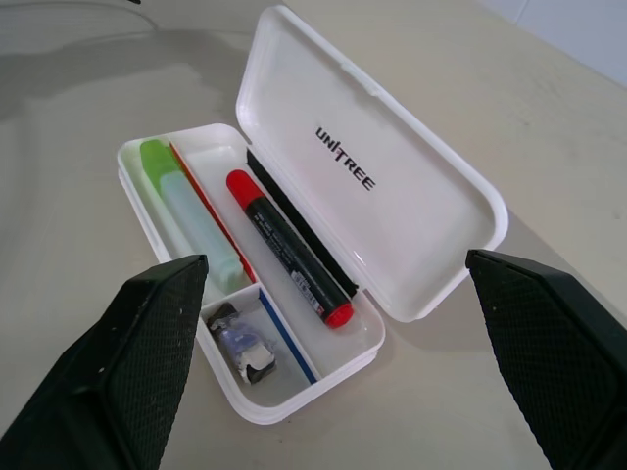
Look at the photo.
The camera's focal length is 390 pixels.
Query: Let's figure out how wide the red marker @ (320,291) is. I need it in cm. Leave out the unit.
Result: 1.5
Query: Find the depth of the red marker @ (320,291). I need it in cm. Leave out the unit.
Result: 20.1
